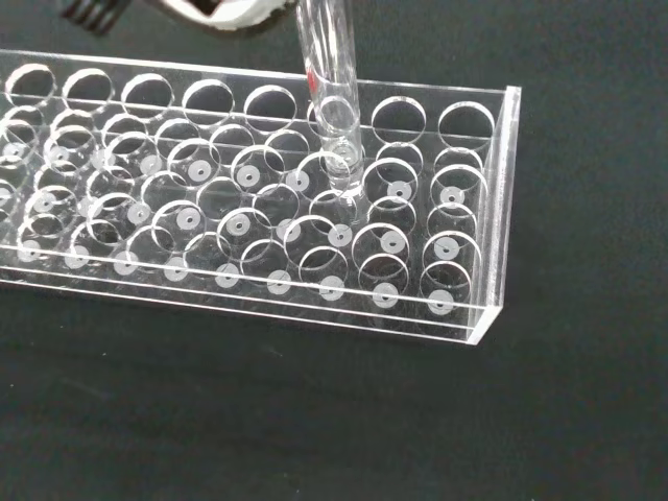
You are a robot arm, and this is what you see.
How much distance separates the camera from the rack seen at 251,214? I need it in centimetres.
~29.7cm
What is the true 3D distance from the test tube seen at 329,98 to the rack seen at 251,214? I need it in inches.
~3.8in
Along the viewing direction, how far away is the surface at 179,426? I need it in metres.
~0.276m
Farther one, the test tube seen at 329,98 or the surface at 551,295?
The surface at 551,295
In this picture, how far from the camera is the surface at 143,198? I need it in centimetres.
~30.0cm
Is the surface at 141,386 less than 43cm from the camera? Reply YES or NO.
YES
